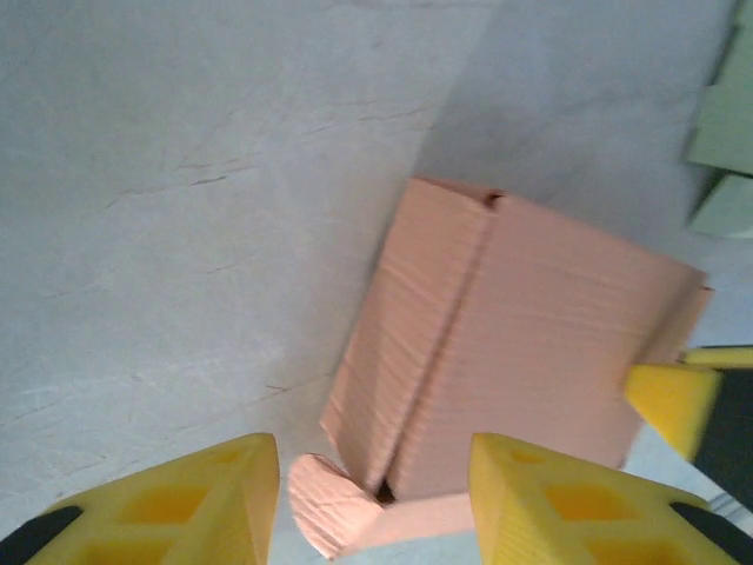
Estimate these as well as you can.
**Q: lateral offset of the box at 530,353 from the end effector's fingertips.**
Approximately 2.1 inches to the right.

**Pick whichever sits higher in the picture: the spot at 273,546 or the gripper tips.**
In the picture, the gripper tips appear higher than the spot at 273,546.

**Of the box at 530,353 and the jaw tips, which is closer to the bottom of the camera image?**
The jaw tips are closer to the bottom edge than the box at 530,353.

